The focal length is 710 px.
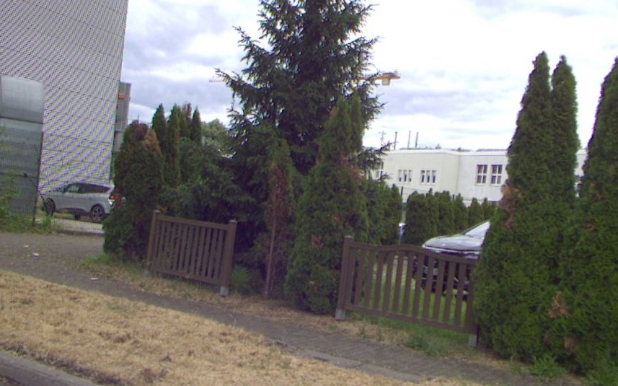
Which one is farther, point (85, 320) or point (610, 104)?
point (610, 104)

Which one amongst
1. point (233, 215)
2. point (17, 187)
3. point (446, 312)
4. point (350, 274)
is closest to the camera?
point (350, 274)

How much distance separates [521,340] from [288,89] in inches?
244

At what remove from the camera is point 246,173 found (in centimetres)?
1296

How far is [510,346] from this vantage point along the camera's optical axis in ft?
26.7

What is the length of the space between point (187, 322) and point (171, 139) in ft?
28.9

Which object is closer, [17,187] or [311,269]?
[311,269]

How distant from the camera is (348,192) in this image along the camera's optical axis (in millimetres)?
10062

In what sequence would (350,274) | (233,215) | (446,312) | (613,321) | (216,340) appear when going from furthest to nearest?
(233,215), (446,312), (350,274), (613,321), (216,340)

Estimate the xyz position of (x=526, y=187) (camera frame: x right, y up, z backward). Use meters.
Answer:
(2.54, 0.06, -8.36)

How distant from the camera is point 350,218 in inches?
397

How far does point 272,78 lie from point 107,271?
443cm

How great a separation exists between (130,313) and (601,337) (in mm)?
5153

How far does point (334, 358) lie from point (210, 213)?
5.46 metres

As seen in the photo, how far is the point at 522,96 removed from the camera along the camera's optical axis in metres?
8.59

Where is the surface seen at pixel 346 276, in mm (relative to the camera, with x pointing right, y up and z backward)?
(516, -1105, -9700)

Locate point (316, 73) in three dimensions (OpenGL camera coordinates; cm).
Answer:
(15, 211, -1324)

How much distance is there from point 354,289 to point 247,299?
1.84m

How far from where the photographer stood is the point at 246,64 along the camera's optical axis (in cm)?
1292

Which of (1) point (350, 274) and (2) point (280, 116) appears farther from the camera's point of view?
(2) point (280, 116)

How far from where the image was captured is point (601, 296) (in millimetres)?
7629

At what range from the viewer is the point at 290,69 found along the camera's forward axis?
13.5m

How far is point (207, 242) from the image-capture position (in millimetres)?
12892
